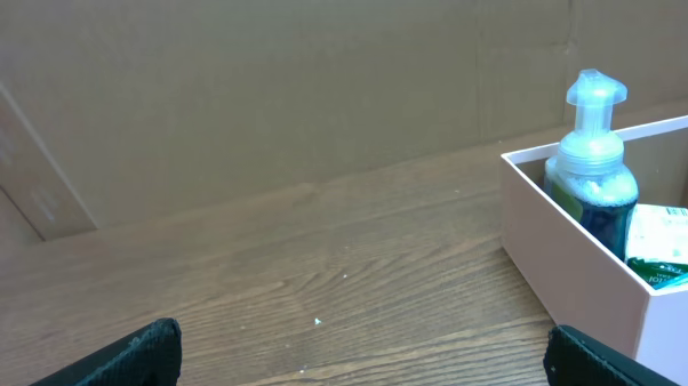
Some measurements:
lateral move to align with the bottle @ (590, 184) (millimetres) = right: 159
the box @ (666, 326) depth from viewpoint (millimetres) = 187
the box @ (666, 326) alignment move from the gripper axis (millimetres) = right: 153, down: 65
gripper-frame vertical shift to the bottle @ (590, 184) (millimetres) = down: 29
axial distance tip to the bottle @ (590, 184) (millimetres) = 174
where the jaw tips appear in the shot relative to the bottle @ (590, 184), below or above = below
